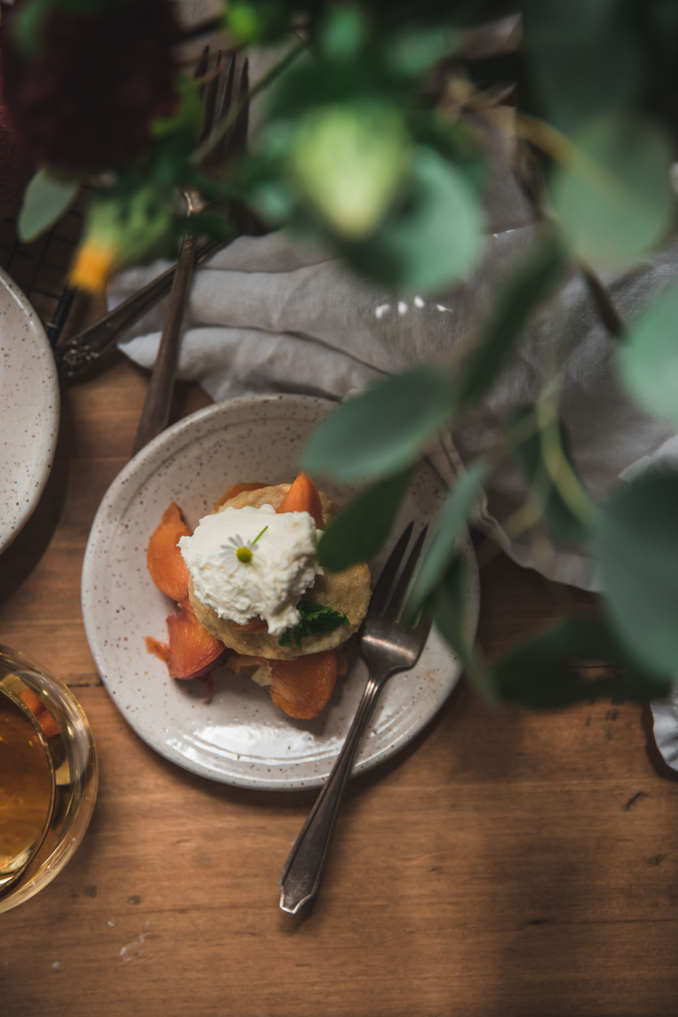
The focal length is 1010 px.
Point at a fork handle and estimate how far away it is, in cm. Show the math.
Pixel: (324, 814)
Opposite edges: (288, 911), (379, 673)
Apparent span = sqrt((379 - 288)^2 + (911 - 673)^2) = 255 px
True span: about 10.9 cm
Depth = focal length * true span / apparent span = 1010 * 10.9 / 255 = 43.2 cm
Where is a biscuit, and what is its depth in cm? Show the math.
Pixel: (322, 592)
Opposite edges: (239, 651), (337, 508)
Apparent span = sqrt((337 - 239)^2 + (651 - 508)^2) = 173 px
True span: about 7.1 cm
Depth = focal length * true span / apparent span = 1010 * 7.1 / 173 = 41.5 cm
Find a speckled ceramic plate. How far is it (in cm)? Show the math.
Pixel: (238, 701)
Opposite edges: (165, 432), (311, 783)
Apparent span = sqrt((311 - 165)^2 + (783 - 432)^2) = 380 px
True span: about 16.4 cm
Depth = focal length * true span / apparent span = 1010 * 16.4 / 380 = 43.6 cm
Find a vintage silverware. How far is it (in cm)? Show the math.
Pixel: (184, 266)
Opposite edges: (132, 455), (230, 55)
Apparent span = sqrt((230 - 132)^2 + (455 - 55)^2) = 412 px
True span: about 17.9 cm
Depth = focal length * true span / apparent span = 1010 * 17.9 / 412 = 43.9 cm
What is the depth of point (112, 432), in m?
0.461
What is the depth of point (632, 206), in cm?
21.8
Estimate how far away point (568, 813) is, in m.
0.449
